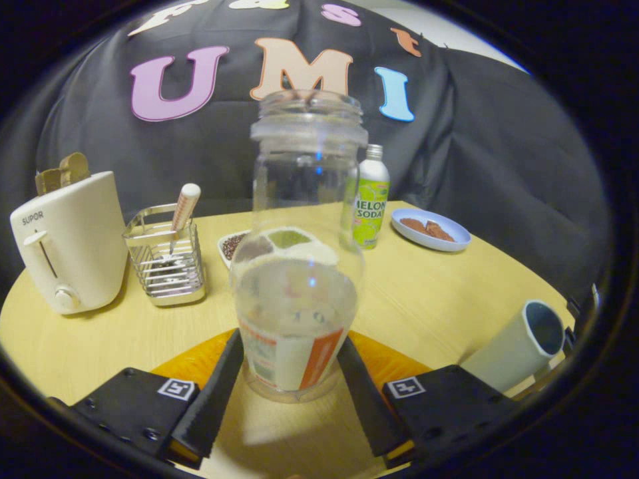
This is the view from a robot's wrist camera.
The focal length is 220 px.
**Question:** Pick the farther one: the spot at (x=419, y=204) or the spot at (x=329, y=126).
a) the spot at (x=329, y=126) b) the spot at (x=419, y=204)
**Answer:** b)

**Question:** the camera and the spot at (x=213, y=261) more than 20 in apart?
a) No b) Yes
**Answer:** a)

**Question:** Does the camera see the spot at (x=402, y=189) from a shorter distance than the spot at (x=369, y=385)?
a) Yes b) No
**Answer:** b)

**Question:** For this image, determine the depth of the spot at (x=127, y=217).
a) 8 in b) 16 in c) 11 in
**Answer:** b)

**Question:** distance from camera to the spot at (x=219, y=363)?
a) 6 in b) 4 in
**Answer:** b)

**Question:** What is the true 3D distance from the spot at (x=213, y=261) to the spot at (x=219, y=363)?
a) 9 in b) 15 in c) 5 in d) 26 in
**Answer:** a)

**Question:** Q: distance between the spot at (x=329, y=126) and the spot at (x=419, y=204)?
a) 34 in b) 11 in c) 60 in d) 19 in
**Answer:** a)

